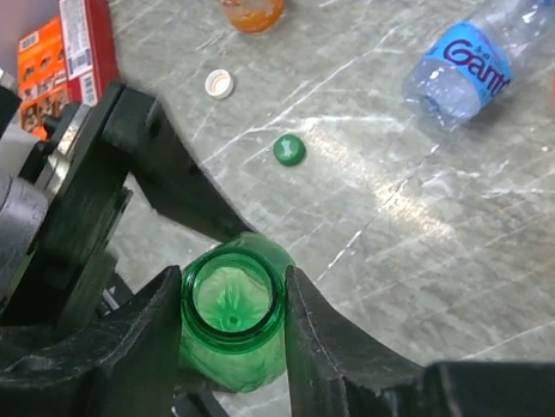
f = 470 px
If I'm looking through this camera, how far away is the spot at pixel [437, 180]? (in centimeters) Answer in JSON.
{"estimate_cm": 42.1}

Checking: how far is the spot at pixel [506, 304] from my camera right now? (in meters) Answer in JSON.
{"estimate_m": 0.381}

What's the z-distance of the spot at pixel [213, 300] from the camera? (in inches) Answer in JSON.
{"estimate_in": 5.5}

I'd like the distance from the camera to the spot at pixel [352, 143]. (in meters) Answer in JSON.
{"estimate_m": 0.457}

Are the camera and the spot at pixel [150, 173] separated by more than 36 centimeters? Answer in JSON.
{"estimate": false}

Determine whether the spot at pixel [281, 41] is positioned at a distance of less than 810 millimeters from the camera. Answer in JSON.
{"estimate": true}

